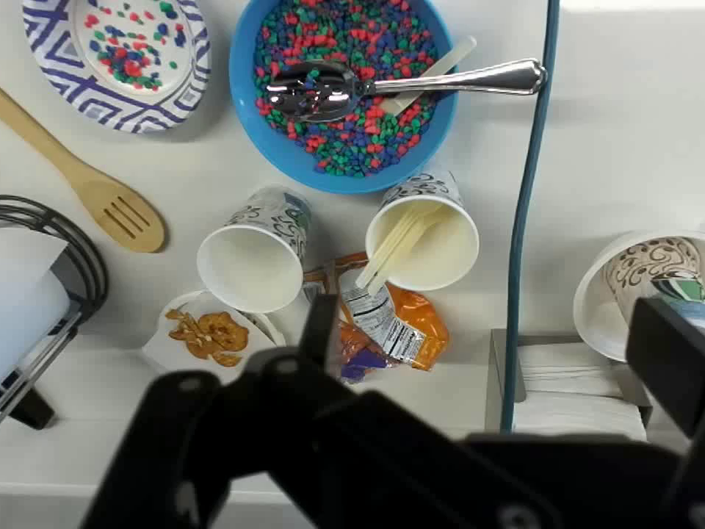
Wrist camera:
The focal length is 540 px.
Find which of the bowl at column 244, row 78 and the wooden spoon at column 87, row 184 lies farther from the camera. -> wooden spoon
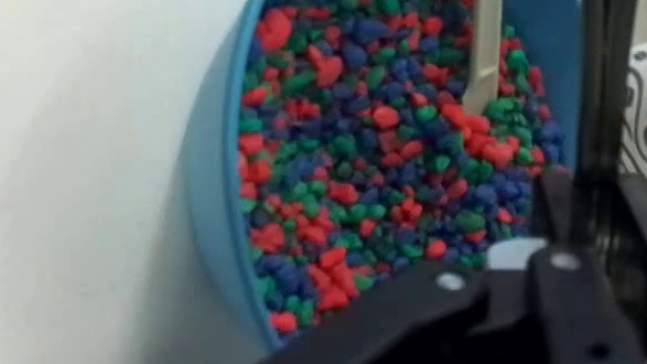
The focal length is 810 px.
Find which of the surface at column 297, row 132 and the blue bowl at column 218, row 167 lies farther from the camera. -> surface at column 297, row 132
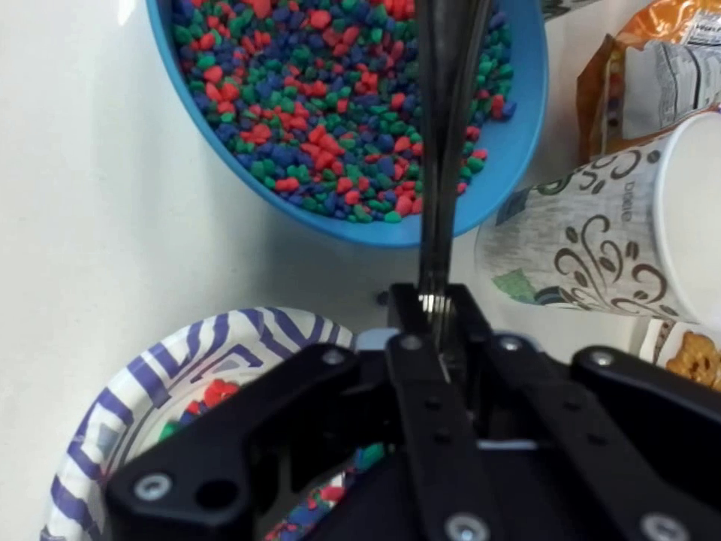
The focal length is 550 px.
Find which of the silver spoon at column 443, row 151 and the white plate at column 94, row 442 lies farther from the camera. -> white plate
